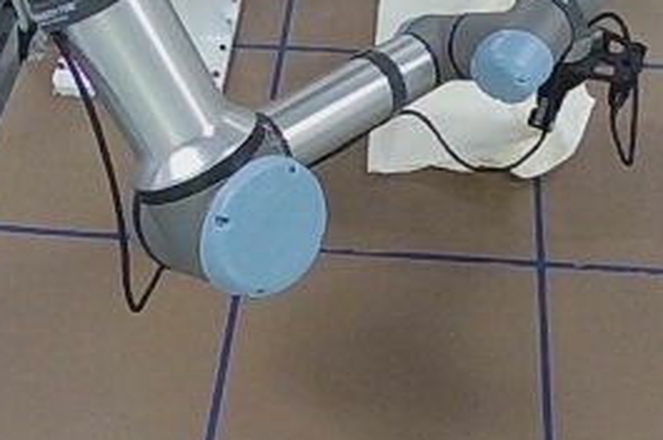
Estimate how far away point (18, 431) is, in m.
1.090
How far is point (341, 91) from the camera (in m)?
0.962
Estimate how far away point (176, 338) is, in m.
1.163
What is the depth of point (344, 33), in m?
1.501
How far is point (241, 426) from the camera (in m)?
1.096
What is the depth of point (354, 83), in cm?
97.1
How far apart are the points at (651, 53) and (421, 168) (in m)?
0.441
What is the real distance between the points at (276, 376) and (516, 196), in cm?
43.4
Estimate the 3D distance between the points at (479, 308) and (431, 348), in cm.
8.7
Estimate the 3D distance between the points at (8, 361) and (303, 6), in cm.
75.6
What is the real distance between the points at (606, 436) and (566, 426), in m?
0.047
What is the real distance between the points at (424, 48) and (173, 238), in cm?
41.3
